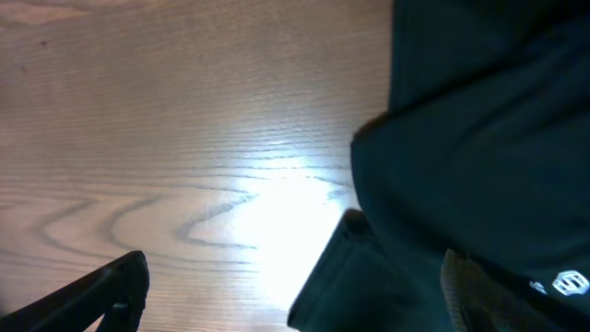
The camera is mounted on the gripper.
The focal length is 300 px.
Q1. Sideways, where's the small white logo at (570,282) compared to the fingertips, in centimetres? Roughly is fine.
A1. 23 to the right

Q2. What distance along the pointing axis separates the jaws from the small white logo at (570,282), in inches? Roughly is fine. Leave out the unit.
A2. 5

